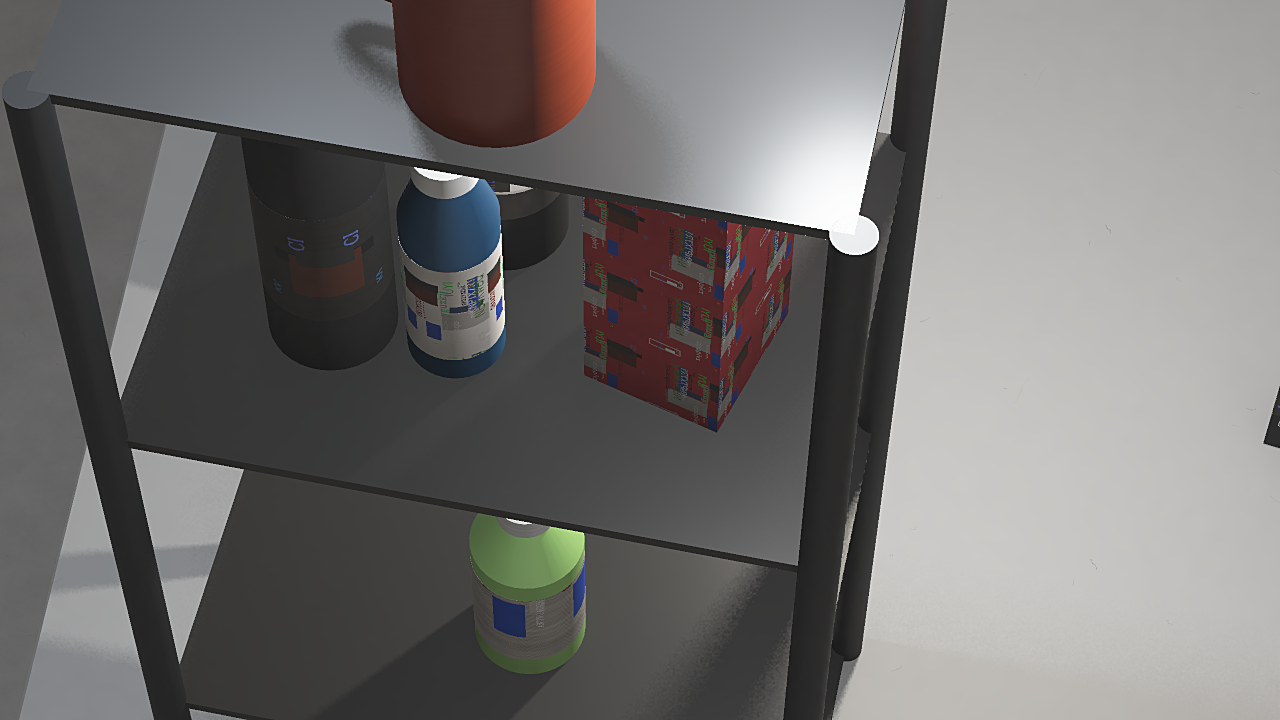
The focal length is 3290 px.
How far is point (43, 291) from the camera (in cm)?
311.1
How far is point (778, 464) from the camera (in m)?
1.48
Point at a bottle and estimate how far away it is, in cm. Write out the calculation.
Pixel: (451, 272)
Edge pixels: (401, 274), (502, 268)
Span in pixels = sqrt((502 - 401)**2 + (274 - 268)**2) = 101 px
True span ~ 4.4 cm
Depth = focal length * true span / span in pixels = 3290 * 4.4 / 101 = 143.3 cm
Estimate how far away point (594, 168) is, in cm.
125.7
